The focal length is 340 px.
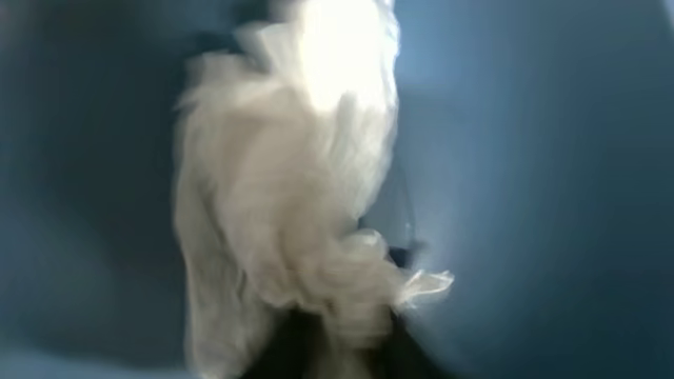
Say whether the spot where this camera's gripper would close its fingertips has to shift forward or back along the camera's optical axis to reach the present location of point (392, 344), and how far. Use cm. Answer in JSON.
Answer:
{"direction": "back", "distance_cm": 2.9}

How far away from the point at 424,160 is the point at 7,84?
0.118 m

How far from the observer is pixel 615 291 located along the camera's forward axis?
114mm

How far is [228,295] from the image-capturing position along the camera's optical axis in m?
0.101

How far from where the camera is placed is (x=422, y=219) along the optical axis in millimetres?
105

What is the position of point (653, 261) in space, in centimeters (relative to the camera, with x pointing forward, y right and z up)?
(11.4, 10.6, -2.4)

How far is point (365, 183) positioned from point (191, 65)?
6.0 centimetres

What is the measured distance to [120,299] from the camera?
0.325 feet

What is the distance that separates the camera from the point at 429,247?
4.15 inches

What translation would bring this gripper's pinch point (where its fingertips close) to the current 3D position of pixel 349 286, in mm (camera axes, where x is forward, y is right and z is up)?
(2, 4, 6)

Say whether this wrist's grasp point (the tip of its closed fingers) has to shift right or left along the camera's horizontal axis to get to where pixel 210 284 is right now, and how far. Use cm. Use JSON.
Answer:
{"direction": "left", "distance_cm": 3.7}

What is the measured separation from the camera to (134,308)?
0.327 ft

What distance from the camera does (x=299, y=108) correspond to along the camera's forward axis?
10.0 cm

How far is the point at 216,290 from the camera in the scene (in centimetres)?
10.1

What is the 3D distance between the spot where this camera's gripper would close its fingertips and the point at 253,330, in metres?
0.027

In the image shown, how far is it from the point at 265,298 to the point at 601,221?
11.0 cm

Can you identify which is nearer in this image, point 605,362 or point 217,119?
point 217,119

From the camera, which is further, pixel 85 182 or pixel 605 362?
pixel 605 362

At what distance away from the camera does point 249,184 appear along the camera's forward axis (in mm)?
100

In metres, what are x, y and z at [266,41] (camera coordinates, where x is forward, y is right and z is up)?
(0.095, -0.020, 0.041)

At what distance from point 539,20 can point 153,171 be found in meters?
0.122

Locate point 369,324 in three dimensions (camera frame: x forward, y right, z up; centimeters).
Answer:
(8.5, 0.7, -3.4)

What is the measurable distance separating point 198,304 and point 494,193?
96 millimetres

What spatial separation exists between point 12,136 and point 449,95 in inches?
4.89
